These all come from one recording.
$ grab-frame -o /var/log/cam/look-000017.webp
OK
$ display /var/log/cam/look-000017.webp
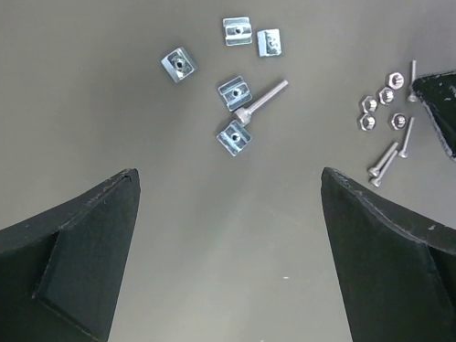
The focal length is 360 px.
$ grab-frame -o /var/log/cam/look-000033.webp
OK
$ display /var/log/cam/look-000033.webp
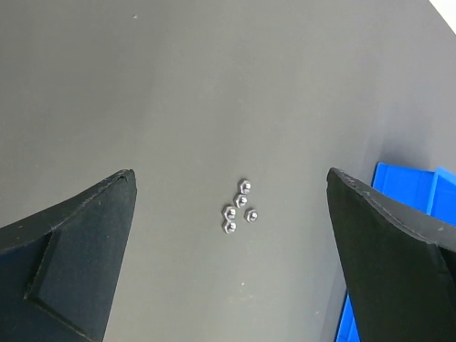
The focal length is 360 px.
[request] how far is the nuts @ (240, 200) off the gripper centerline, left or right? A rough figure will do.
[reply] Right: 1 cm
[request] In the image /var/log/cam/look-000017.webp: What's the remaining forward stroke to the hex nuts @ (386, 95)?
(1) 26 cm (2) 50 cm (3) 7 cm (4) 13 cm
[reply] 4
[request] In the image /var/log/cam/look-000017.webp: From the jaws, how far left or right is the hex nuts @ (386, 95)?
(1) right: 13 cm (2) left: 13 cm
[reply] 1
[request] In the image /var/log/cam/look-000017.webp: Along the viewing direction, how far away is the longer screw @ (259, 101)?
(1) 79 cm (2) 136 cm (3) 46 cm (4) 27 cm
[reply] 4
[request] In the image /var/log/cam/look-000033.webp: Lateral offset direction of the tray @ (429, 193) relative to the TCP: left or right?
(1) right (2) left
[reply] 1
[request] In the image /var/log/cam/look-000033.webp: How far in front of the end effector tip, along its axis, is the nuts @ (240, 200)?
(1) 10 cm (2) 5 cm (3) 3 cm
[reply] 1
